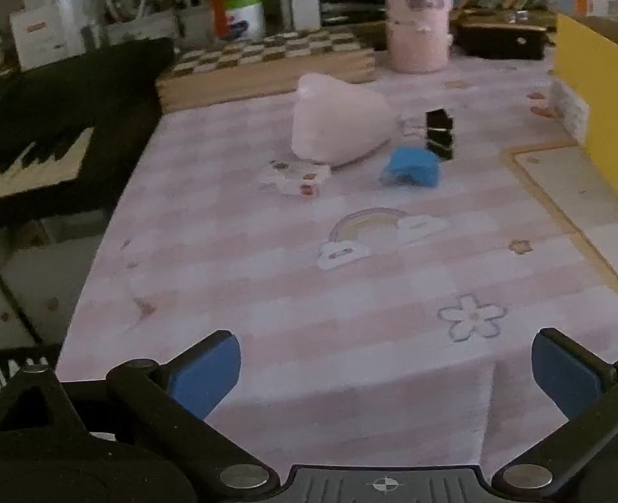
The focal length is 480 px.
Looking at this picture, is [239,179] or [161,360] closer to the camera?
[161,360]

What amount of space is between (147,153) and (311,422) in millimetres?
379

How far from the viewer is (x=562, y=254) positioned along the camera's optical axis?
29.9 centimetres

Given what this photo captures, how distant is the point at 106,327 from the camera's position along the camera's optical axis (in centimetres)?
30.9

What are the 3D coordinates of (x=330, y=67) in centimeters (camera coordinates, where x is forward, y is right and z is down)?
(57.7, 2.2, -22.9)

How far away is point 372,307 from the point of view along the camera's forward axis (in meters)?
0.29

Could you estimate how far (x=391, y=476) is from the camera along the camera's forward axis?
0.203ft

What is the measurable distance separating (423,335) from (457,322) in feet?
0.07

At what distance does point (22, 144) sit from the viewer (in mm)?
566

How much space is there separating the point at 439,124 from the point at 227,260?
215 millimetres

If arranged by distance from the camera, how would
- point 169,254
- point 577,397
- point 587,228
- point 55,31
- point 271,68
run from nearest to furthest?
point 577,397, point 587,228, point 169,254, point 271,68, point 55,31

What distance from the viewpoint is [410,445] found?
0.24 meters

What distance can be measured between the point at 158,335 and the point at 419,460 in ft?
0.57

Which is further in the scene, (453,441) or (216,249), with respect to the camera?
(216,249)

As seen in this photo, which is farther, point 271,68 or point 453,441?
point 271,68

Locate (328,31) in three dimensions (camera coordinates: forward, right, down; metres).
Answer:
(0.655, 0.021, -0.319)

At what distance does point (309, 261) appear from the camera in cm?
33.4

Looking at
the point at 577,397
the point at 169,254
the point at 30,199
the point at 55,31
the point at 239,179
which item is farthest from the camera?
the point at 55,31

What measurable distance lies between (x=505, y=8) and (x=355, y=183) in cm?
59.2

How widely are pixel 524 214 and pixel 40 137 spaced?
587 mm

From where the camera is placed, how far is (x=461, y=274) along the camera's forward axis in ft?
0.99

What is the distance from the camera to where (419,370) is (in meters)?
0.25

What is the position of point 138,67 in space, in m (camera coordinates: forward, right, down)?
(0.618, -0.248, -0.250)
